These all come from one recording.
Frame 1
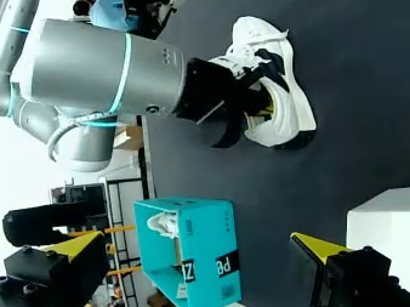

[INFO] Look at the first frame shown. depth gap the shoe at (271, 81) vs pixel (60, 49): 18.8 cm
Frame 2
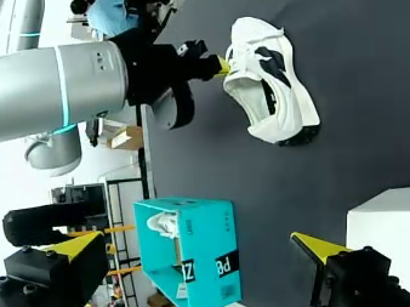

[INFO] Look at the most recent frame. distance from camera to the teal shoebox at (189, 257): 56.2 cm
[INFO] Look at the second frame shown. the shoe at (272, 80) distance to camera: 39.8 cm
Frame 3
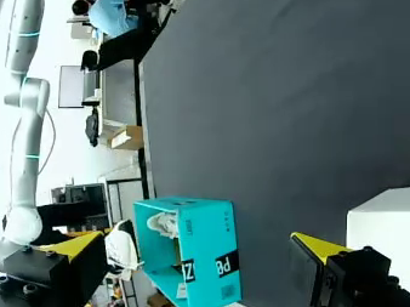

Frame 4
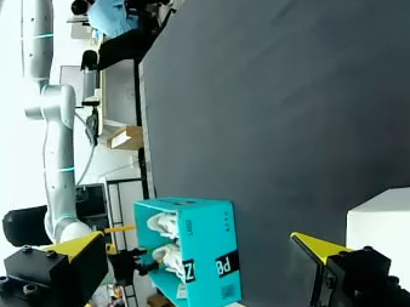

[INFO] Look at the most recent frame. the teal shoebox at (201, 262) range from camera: 57.3 cm
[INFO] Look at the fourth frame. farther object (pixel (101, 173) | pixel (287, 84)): pixel (101, 173)
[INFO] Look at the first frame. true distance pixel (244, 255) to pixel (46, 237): 195.9 cm
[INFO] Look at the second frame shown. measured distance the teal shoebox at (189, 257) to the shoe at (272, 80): 42.2 cm
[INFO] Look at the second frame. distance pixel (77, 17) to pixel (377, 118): 410.1 cm
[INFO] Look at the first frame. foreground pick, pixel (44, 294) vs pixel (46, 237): pixel (44, 294)
